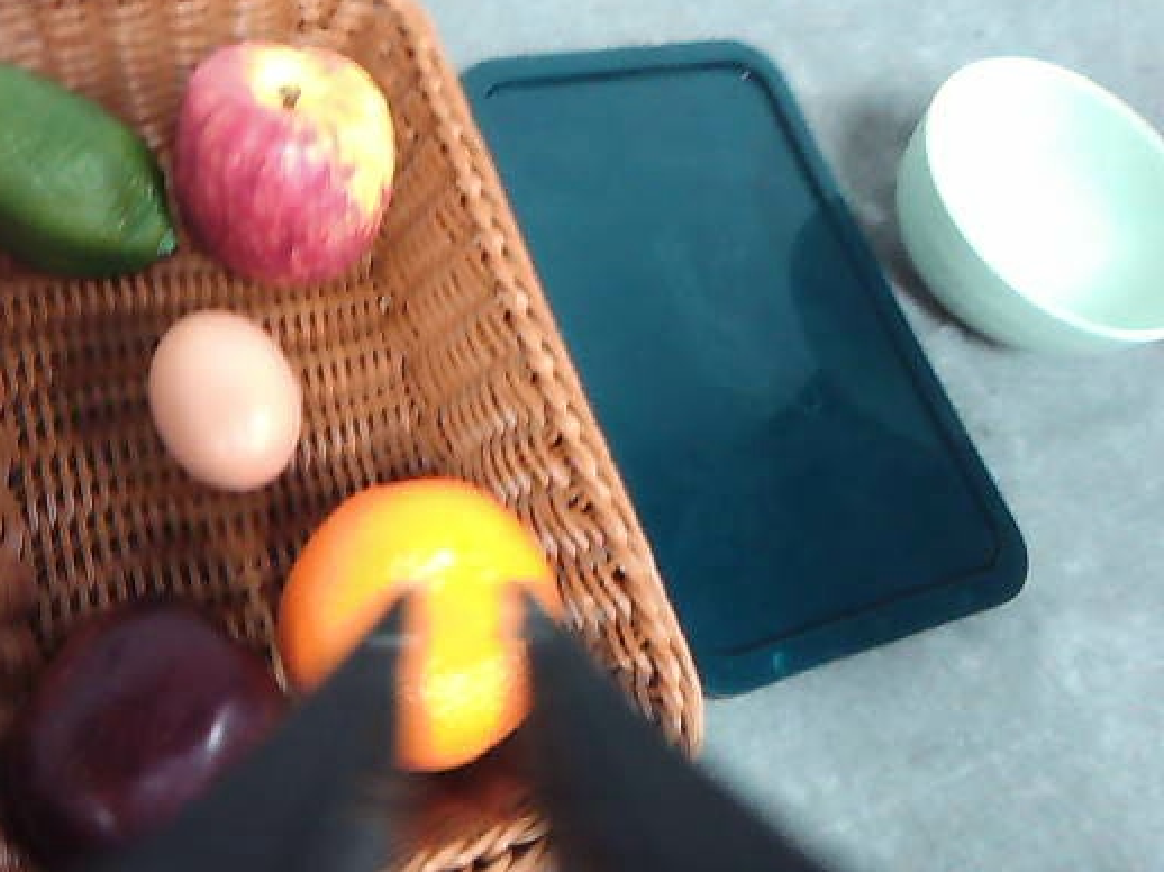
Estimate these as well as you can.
Prompt: Looking from the egg in the image, is the green avocado up or down?
Response: Up

Prompt: For reaching the basket near (19, 502), does the red apple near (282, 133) go up or down in the picture?
Response: Down

Prompt: Measured against the red apple, does the green avocado sit left or right in the frame?
Response: Left

